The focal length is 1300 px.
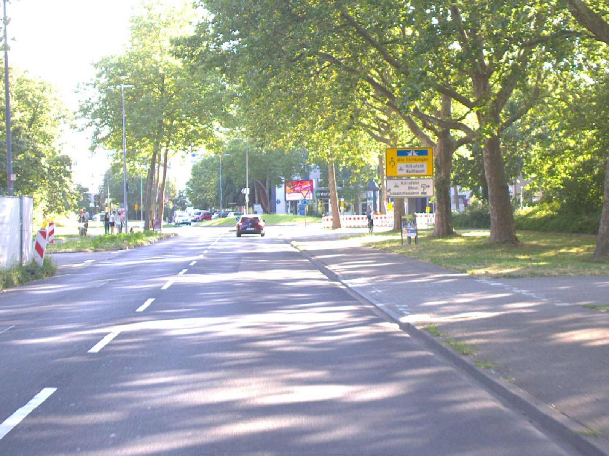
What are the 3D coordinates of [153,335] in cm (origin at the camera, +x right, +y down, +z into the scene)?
(-207, 147, 1788)

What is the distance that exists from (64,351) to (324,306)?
8.19 meters

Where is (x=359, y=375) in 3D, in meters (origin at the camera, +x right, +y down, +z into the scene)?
(0.56, 1.51, 13.45)

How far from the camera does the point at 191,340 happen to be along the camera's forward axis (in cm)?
1730

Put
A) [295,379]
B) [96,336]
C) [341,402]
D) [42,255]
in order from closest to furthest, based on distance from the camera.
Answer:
[341,402] < [295,379] < [96,336] < [42,255]

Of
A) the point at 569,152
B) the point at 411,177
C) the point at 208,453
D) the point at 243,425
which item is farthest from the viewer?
the point at 569,152

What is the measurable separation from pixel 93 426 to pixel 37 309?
46.5 feet

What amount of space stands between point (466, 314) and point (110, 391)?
31.4 ft

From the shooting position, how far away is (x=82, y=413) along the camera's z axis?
35.7 ft

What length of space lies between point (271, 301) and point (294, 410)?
13498 millimetres

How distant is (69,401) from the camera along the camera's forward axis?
11.7 metres

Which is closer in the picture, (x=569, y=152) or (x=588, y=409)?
(x=588, y=409)

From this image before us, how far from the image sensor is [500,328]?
17915 mm

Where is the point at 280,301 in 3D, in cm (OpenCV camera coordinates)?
(-46, 138, 2454)

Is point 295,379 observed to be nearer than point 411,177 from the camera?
Yes

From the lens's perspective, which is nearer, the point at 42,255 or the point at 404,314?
the point at 404,314

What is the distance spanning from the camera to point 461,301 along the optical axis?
23.8 metres

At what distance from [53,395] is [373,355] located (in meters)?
4.54

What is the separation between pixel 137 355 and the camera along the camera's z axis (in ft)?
50.7

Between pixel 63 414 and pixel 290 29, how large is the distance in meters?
35.3

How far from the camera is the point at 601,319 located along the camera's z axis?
18916 mm

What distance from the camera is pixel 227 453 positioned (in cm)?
909

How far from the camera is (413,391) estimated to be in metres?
12.3
